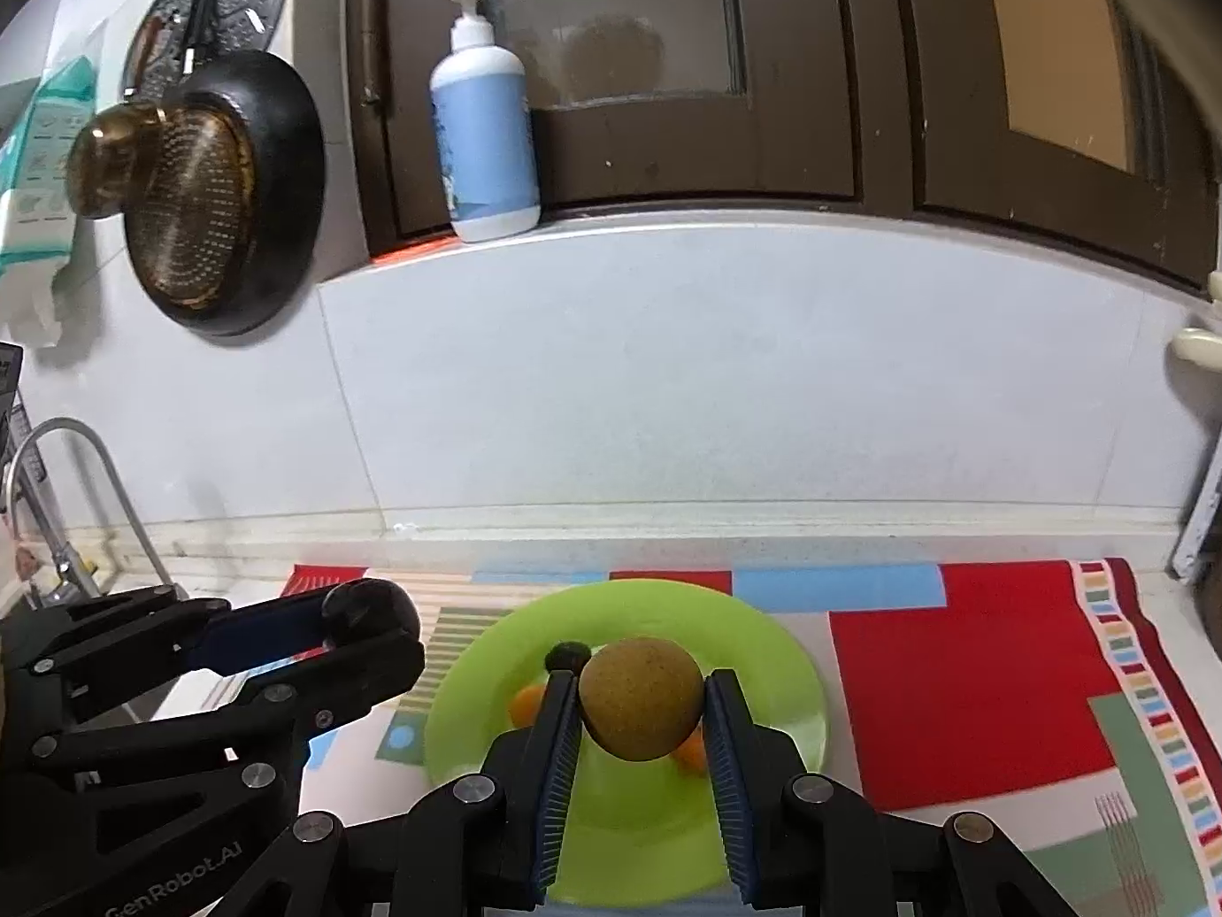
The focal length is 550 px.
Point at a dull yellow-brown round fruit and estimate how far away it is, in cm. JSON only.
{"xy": [641, 691], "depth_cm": 10.5}
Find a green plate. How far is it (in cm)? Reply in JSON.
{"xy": [641, 831], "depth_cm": 23.6}
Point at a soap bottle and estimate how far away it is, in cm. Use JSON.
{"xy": [479, 84], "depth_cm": 22.4}
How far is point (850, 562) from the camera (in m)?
0.369
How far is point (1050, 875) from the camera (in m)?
0.176
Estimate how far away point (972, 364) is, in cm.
29.2
